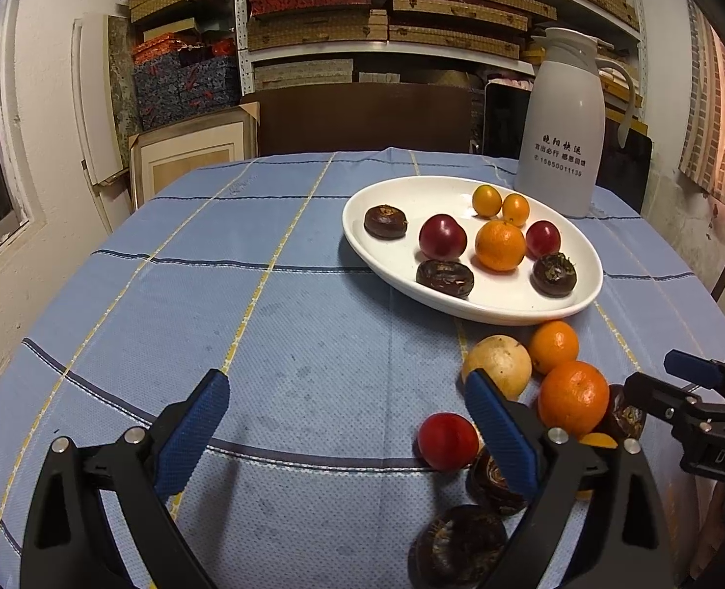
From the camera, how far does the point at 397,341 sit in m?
0.203

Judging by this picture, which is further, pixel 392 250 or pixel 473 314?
pixel 392 250

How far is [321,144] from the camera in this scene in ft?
3.458

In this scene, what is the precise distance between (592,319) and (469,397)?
196mm

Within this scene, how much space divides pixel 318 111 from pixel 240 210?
0.847m

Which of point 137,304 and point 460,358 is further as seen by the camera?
point 137,304

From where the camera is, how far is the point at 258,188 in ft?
1.416

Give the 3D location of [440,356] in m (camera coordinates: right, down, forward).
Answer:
(0.052, 0.041, 0.193)

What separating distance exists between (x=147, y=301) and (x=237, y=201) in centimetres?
21.7

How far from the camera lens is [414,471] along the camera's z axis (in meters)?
0.135

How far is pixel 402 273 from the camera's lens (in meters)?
0.245

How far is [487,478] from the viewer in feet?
0.373

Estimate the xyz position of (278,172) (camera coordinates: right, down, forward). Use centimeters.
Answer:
(-14.8, -21.7, 48.9)

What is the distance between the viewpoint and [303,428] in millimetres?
154

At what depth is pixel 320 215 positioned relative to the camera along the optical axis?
1.145 feet

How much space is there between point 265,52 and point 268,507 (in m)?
1.308

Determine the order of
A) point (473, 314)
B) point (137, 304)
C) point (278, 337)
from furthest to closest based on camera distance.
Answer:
point (137, 304), point (278, 337), point (473, 314)

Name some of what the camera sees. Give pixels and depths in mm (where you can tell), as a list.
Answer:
- small red fruit (447, 441): 124 mm
- framed board (189, 159): 1007 mm
- blue checked cloth (253, 311): 225 mm
- white oval plate (385, 257)
- pale round fruit (500, 362): 150 mm
- white thermos jug (564, 129): 309 mm
